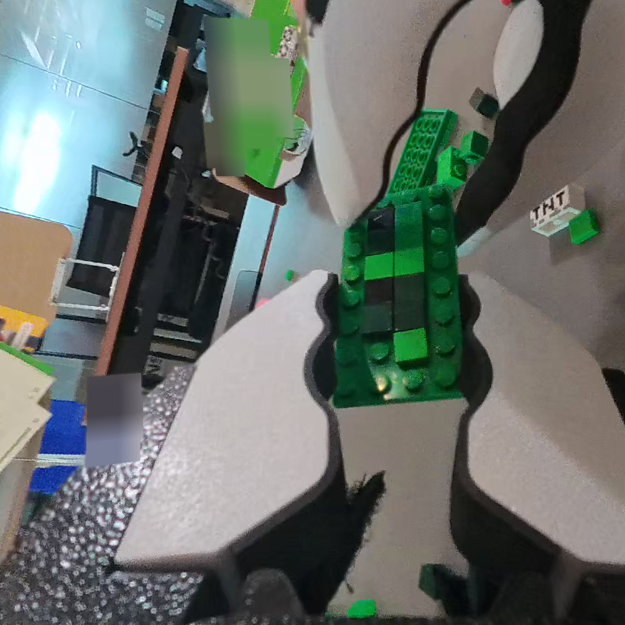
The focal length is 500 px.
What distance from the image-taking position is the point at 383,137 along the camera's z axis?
0.108 meters

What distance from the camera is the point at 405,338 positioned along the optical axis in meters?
0.116

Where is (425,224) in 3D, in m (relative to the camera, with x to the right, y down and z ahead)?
(0.032, -0.024, 0.132)

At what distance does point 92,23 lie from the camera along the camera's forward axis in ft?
11.946

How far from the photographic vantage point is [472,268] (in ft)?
0.628

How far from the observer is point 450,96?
0.240 m

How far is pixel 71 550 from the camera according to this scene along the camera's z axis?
0.069 m

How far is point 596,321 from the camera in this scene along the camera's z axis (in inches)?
5.19

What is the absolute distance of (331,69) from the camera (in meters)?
0.099

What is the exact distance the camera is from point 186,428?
8.5 centimetres
